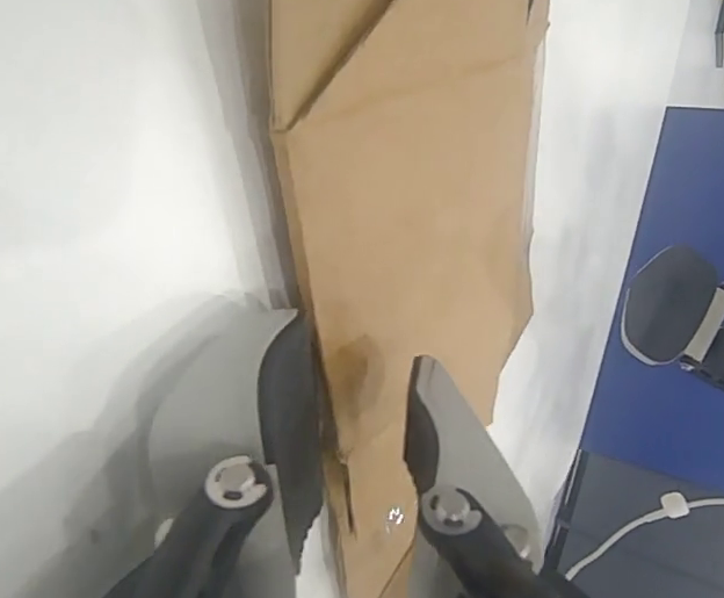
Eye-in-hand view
### Could you estimate how far point (683, 300) is from the camera?
approximately 10.9 inches

### Report the depth value at point (649, 334).
approximately 10.9 inches

### Tell me the distance from the camera to point (707, 357).
approximately 10.9 inches

### what depth is point (36, 199) at
approximately 2.8 inches

### How far is point (649, 334) from point (683, 300)?
approximately 0.9 inches

